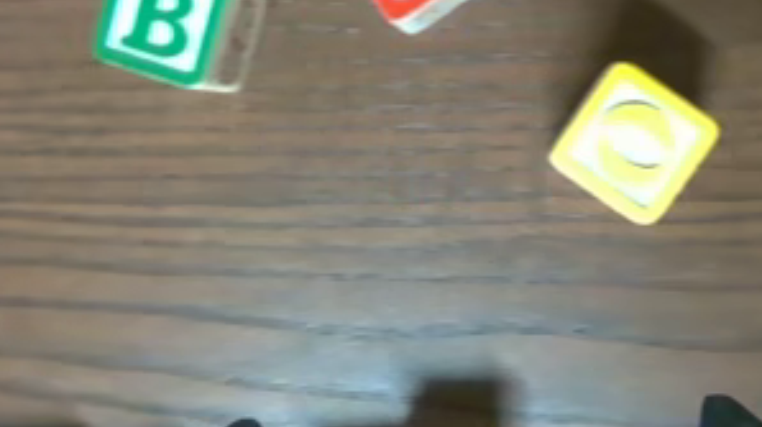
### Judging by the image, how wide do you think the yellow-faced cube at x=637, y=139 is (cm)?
Roughly 3.0 cm.

